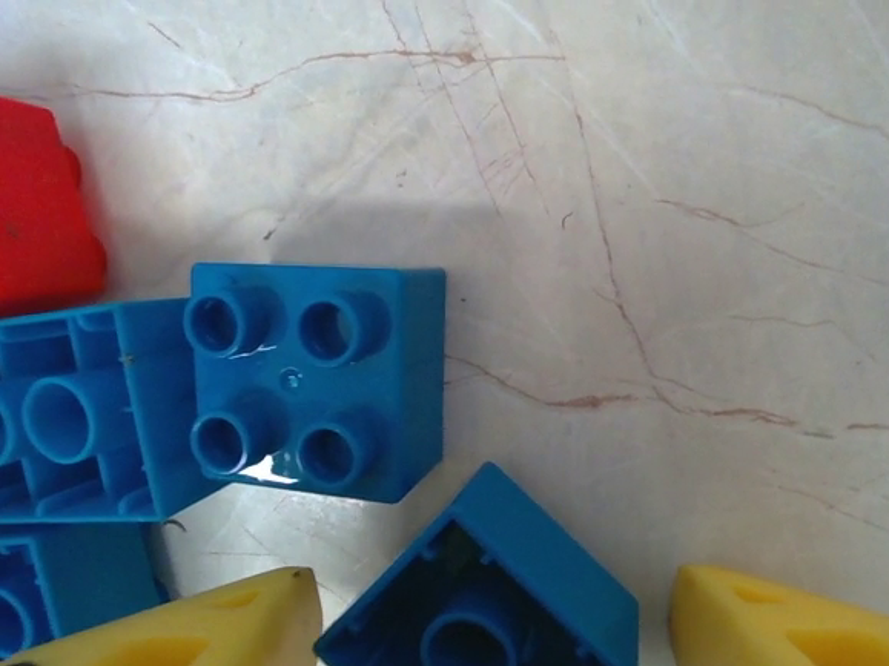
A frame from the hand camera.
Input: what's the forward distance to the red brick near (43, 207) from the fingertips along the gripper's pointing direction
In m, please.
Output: 0.029 m more.
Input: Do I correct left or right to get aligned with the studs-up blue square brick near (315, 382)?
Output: I'd say left.
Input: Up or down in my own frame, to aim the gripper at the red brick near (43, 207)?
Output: Go up.
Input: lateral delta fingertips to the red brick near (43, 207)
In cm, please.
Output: Something like 7.2 cm to the left.
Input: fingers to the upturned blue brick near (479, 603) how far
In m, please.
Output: 0.017 m from the fingertips.
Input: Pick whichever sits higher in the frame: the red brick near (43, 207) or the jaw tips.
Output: In the frame, the red brick near (43, 207) appears higher than the jaw tips.
